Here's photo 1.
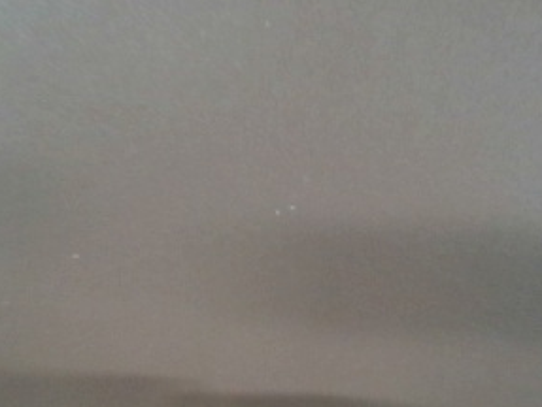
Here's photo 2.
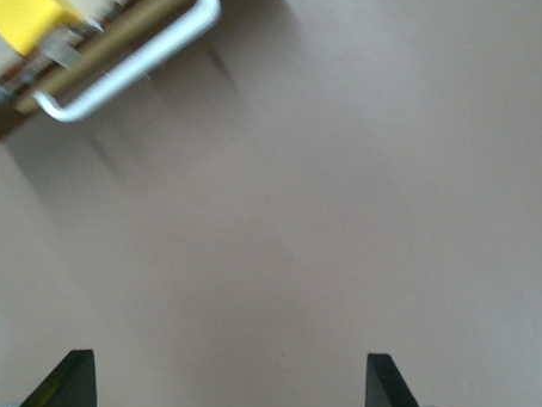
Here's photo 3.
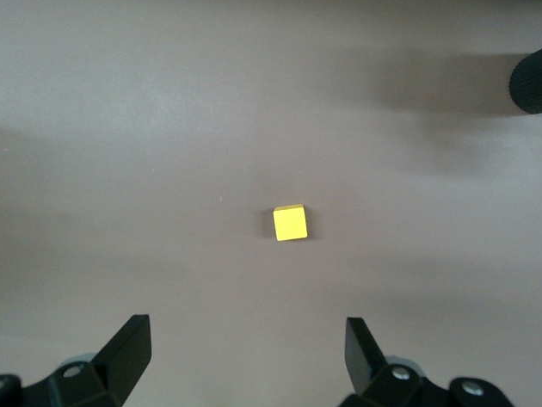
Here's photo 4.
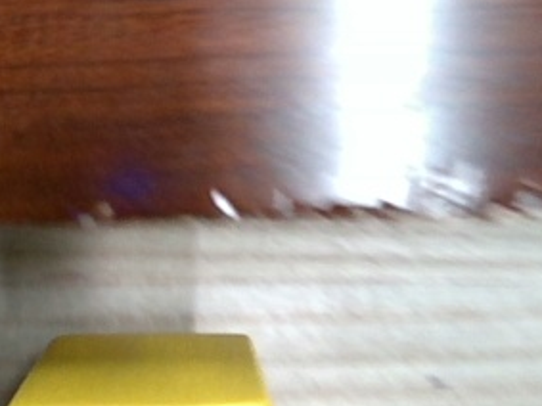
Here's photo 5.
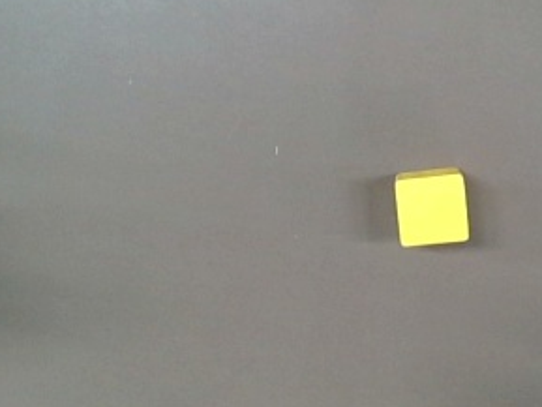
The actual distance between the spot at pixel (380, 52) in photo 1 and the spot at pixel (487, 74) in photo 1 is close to 3.1 centimetres.
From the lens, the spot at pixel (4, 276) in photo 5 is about 64.6 centimetres away.
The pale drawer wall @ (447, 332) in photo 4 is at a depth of 23.2 centimetres.
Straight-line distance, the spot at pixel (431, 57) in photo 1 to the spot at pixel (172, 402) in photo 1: 12.8 centimetres.
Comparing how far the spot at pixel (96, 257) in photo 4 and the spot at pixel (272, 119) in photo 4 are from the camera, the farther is the spot at pixel (96, 257) in photo 4.
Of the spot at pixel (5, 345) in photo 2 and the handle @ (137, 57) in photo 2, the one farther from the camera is the spot at pixel (5, 345) in photo 2.
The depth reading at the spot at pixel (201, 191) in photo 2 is 52.6 centimetres.
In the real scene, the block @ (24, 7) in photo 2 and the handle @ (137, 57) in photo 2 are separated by 9.1 centimetres, point to point.
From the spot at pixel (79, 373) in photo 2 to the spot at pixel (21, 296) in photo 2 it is 49.4 centimetres.
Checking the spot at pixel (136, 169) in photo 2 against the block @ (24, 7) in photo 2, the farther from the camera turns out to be the spot at pixel (136, 169) in photo 2.
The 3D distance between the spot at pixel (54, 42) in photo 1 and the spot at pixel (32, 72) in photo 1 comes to 1.0 centimetres.
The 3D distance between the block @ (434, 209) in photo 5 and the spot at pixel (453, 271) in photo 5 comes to 8.1 centimetres.
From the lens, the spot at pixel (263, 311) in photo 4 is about 22.2 centimetres away.
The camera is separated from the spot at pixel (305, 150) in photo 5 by 58.2 centimetres.
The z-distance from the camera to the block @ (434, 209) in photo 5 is 51.6 centimetres.
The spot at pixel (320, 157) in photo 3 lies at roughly 57.4 centimetres from the camera.
